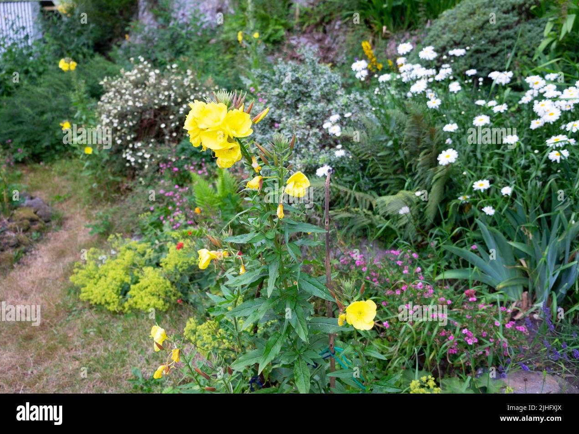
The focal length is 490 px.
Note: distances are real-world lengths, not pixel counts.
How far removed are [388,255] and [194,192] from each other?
1875mm

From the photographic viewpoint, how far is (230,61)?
741cm

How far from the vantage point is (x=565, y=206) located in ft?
10.2

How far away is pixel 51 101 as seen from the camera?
6847mm

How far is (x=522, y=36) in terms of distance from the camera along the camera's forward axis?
16.0 ft

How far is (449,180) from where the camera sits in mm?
3703

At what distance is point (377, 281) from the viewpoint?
10.4 ft

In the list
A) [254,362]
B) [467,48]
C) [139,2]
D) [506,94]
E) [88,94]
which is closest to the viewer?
[254,362]

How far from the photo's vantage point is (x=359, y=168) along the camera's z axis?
4.16 meters

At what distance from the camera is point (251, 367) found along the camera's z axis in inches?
90.3

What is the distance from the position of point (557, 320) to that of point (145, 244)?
309 cm

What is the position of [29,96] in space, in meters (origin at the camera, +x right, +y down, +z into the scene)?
(-3.71, -1.72, 7.01)

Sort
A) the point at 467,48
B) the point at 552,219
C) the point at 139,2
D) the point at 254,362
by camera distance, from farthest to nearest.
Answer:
the point at 139,2
the point at 467,48
the point at 552,219
the point at 254,362

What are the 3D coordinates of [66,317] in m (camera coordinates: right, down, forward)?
(-1.73, 0.78, 3.82)

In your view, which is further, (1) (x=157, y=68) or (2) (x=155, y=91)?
(1) (x=157, y=68)

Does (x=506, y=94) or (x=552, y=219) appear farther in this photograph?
(x=506, y=94)

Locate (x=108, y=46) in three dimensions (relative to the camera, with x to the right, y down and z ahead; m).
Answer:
(-3.42, -3.24, 9.32)

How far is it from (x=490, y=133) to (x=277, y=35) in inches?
179

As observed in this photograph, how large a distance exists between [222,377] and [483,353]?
59.2 inches

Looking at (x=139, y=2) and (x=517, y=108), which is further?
(x=139, y=2)

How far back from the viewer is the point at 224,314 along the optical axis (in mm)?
1917

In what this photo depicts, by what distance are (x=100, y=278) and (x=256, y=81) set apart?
8.88 feet

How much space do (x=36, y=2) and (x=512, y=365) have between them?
1011 cm
